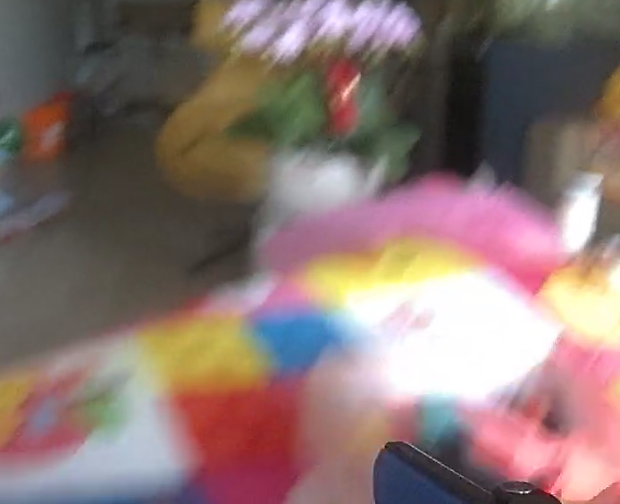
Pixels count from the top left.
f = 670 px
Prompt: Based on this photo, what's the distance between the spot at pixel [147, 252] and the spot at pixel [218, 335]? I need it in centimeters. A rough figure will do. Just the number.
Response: 195

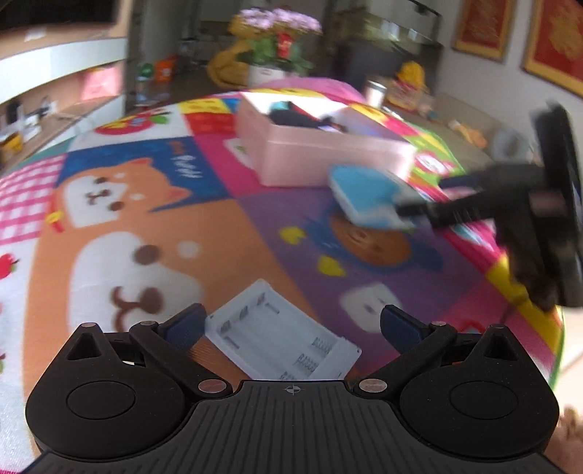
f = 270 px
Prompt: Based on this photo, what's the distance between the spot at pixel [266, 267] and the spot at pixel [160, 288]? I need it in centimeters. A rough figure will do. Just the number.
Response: 8

